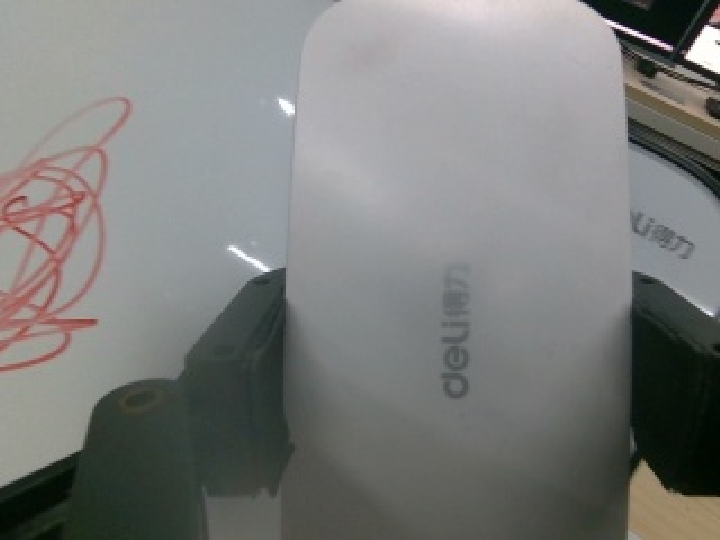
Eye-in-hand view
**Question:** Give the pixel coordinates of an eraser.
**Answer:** (457, 257)

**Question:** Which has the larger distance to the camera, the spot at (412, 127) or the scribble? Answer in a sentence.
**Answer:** Between the scribble and the spot at (412, 127), the one that lies farther from the camera is the scribble.

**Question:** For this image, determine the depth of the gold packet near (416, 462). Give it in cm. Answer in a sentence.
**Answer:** I can't answer that: there isn't a gold packet in the photo.

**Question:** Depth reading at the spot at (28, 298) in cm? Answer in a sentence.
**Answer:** The spot at (28, 298) appears at a camera distance of 18.3 centimeters.

